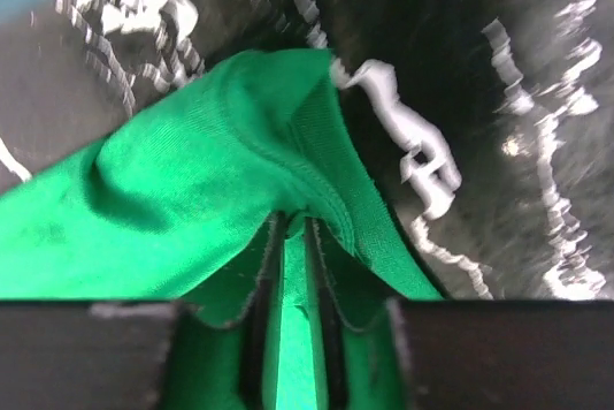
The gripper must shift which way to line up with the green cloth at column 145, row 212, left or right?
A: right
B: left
B
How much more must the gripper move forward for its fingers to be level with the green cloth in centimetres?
0.8cm.
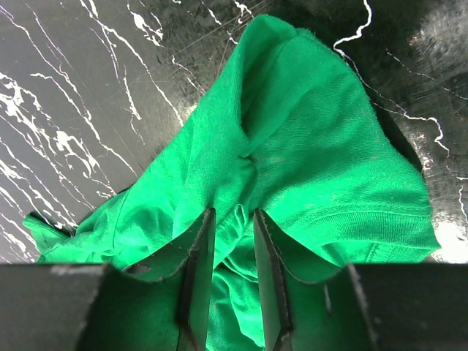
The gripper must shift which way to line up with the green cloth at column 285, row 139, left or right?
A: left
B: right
B
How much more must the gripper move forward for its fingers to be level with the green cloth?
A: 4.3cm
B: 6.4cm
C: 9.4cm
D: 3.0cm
D
